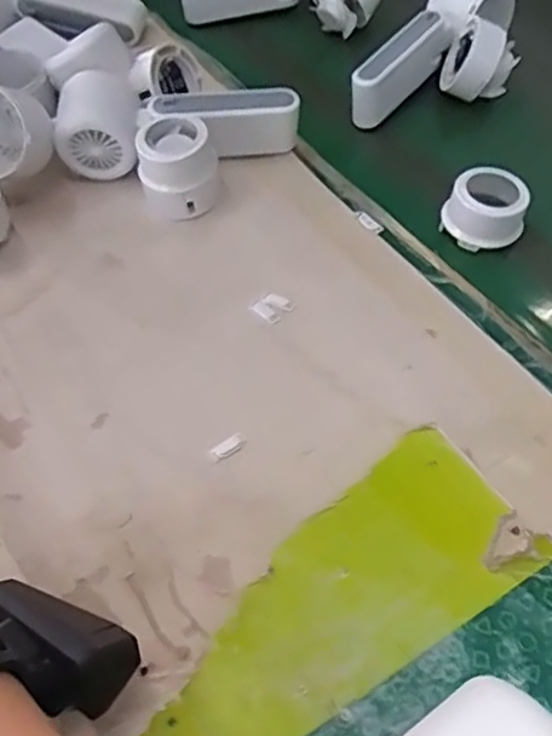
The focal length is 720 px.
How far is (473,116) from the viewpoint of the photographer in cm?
58.3

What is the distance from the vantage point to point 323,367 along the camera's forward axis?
1.402ft

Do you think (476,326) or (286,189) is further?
(286,189)

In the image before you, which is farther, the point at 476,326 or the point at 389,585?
the point at 476,326

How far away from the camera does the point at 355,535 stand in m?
0.36

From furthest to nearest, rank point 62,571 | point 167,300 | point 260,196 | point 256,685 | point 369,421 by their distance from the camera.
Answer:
point 260,196, point 167,300, point 369,421, point 62,571, point 256,685

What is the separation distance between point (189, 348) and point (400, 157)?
0.26 meters

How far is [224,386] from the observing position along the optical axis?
415mm

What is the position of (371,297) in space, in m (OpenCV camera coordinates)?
(0.060, -0.043, 0.458)

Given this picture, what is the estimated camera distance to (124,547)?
356 mm

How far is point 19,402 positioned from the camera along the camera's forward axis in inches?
16.37

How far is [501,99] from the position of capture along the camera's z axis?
0.58m

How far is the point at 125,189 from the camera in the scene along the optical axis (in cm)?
51.4

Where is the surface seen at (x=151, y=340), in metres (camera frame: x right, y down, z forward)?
(-0.076, -0.015, 0.439)

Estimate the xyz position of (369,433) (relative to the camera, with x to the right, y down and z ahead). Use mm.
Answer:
(52, 38, 396)

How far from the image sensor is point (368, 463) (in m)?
0.39

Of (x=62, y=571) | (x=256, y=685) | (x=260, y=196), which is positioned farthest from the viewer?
(x=260, y=196)

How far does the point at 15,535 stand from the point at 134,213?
9.40 inches

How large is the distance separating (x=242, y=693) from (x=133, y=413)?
0.17 meters

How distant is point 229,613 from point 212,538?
41mm

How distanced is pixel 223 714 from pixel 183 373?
19.3cm

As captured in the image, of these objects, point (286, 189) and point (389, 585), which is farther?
point (286, 189)

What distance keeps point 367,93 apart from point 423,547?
0.36 metres
